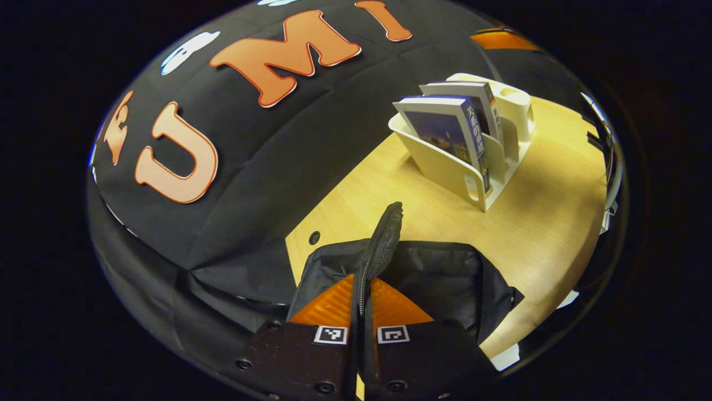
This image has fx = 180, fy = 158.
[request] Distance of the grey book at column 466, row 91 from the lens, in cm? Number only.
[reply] 21.8
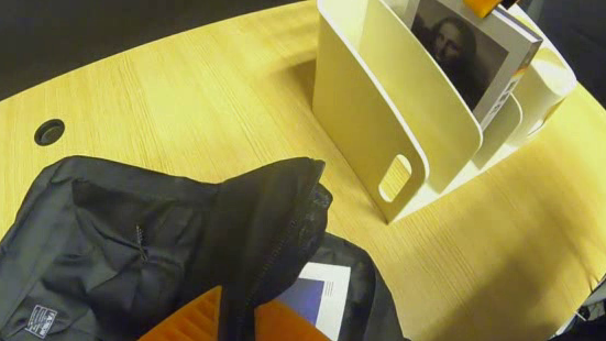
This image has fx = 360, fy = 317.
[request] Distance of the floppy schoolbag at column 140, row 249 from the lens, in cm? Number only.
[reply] 30.8
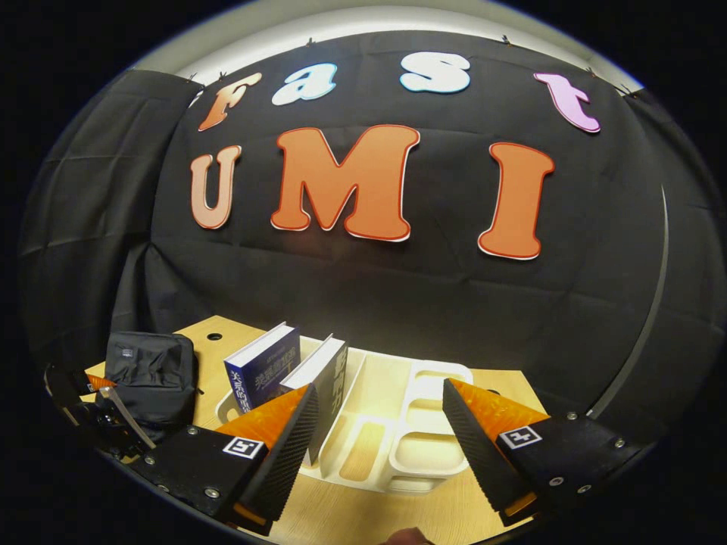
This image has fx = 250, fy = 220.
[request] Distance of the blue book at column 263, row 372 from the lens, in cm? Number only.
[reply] 29.8
